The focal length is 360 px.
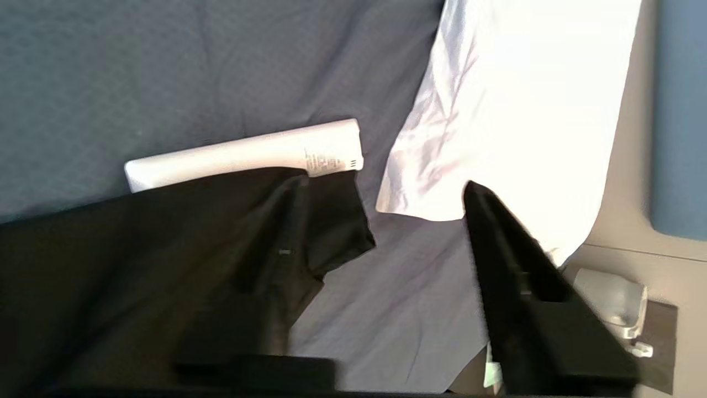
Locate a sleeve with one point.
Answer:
(332, 221)

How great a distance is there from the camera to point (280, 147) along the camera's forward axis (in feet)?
0.928
